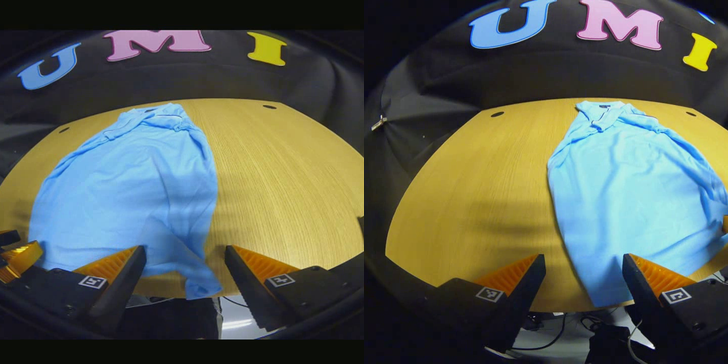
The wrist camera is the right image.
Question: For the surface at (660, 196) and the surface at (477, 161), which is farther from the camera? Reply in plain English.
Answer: The more distant is the surface at (477, 161).

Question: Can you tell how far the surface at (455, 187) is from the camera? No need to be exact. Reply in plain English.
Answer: I'd say 279 millimetres.

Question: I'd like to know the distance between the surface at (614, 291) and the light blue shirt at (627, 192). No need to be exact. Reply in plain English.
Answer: The distance is about 147 millimetres.

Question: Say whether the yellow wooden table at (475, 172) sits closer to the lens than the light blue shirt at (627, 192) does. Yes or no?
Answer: no

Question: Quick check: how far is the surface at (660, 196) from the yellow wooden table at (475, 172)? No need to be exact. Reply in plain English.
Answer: I'd say 323 millimetres.

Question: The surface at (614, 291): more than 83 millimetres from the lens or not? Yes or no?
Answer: yes

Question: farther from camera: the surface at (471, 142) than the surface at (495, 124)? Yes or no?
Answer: no

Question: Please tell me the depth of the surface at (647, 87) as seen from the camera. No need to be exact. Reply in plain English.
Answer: About 501 millimetres.

